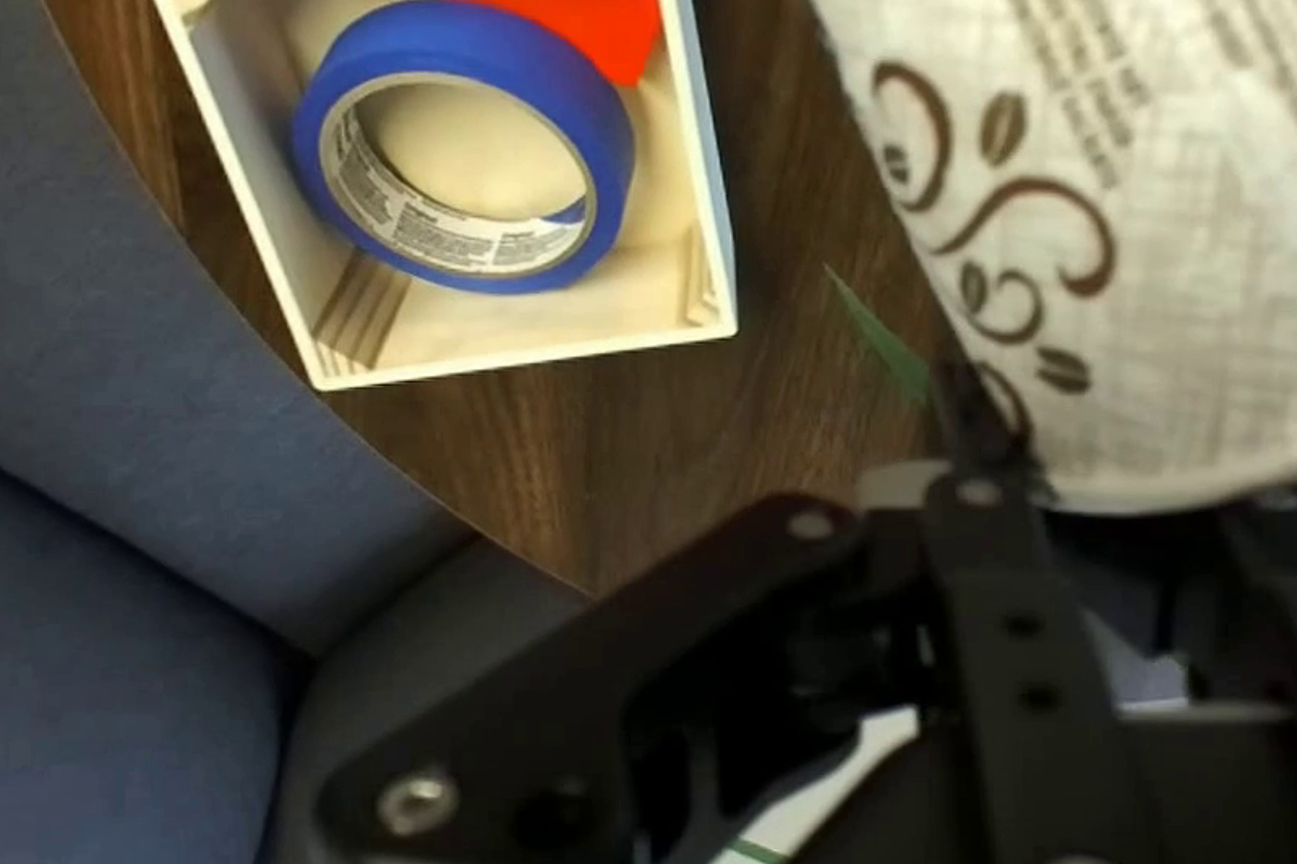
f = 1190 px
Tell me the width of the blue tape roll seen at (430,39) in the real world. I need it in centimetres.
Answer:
9.3 cm
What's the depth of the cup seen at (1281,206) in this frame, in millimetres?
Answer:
118 mm
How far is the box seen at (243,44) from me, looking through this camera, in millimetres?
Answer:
333 mm
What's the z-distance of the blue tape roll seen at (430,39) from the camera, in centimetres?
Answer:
32.3 cm
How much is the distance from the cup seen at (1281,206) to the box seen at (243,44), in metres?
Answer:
0.301 m
